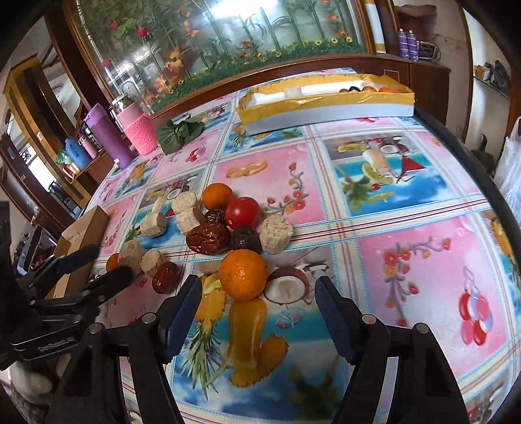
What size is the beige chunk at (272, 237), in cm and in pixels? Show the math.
True size ≈ 2.9 cm
Edges: (266, 251), (283, 216)
Size in pixels = sqrt((283 - 266)^2 + (251 - 216)^2) = 39 px
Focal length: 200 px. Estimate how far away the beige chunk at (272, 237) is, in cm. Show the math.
Depth = focal length * true size / size in pixels = 200 * 2.9 / 39 = 14.9 cm
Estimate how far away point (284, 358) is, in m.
0.106
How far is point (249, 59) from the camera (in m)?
0.931
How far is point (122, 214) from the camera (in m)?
0.299
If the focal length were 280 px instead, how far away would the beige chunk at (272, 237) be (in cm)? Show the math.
Depth = focal length * true size / size in pixels = 280 * 2.9 / 39 = 20.8 cm
